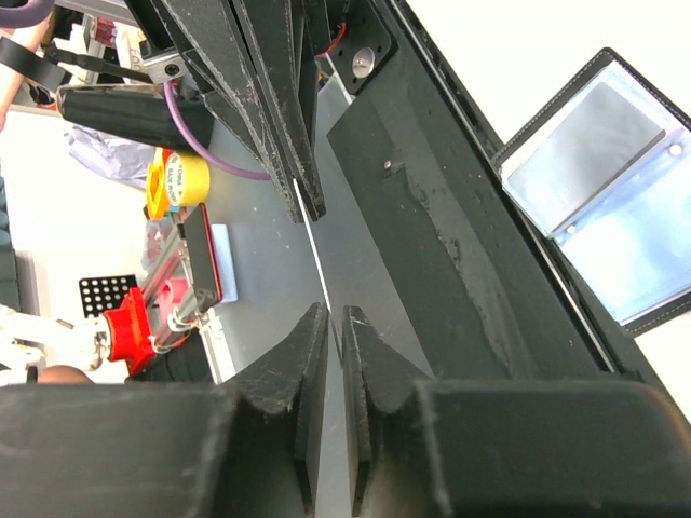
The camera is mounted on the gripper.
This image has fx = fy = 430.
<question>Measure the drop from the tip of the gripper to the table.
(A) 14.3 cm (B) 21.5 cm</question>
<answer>(B) 21.5 cm</answer>
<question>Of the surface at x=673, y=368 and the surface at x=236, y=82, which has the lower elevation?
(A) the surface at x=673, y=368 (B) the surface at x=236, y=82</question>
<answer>(A) the surface at x=673, y=368</answer>
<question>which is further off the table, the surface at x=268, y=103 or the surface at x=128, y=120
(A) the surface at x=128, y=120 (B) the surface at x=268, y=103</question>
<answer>(B) the surface at x=268, y=103</answer>
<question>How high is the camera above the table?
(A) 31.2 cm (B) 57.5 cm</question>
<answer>(A) 31.2 cm</answer>
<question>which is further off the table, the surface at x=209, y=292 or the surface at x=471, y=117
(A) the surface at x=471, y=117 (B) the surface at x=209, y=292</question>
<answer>(B) the surface at x=209, y=292</answer>
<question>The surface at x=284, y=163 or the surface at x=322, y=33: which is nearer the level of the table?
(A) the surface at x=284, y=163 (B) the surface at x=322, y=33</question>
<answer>(B) the surface at x=322, y=33</answer>
